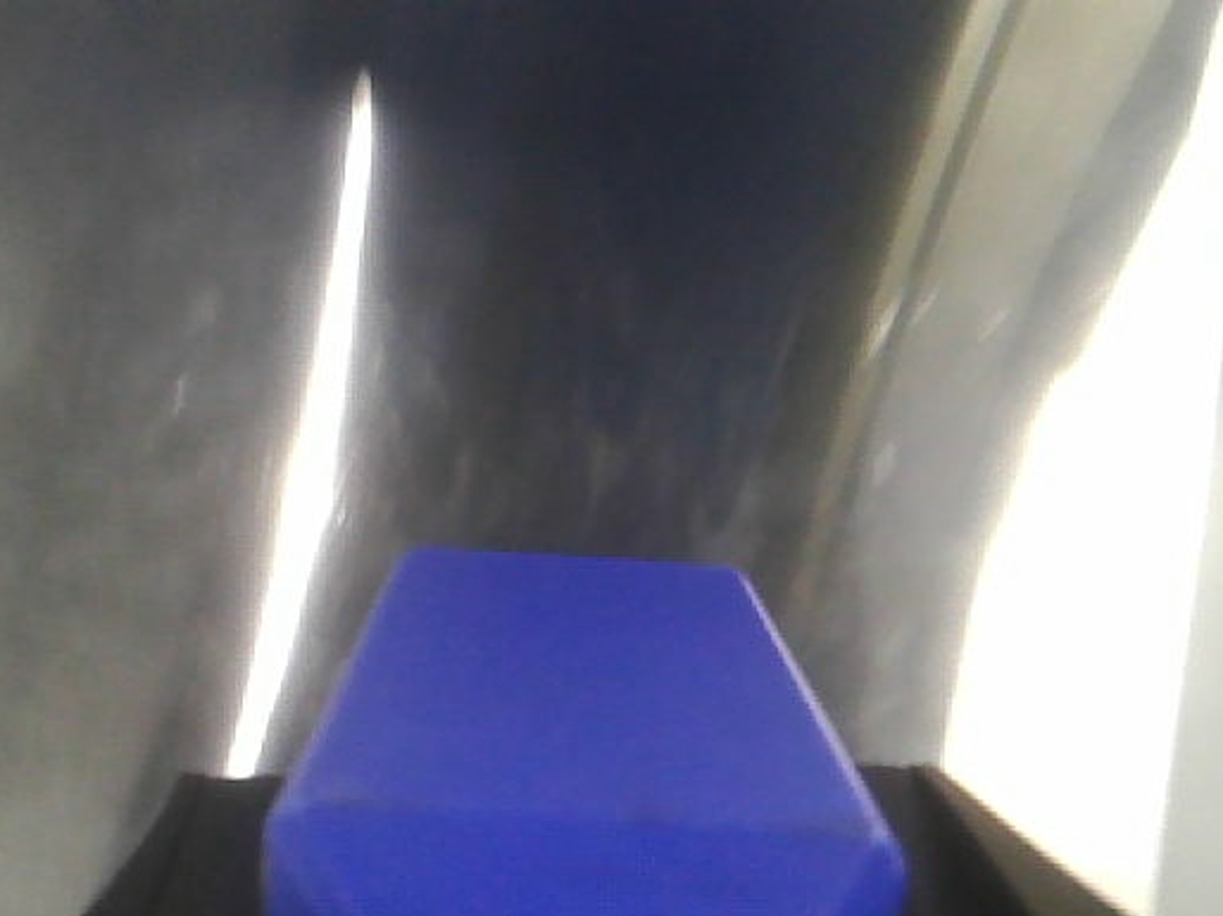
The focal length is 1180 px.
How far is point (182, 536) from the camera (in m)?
0.24
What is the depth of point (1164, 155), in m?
0.27
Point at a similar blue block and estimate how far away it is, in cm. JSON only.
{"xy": [588, 867], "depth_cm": 7.4}
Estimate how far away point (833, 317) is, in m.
0.26
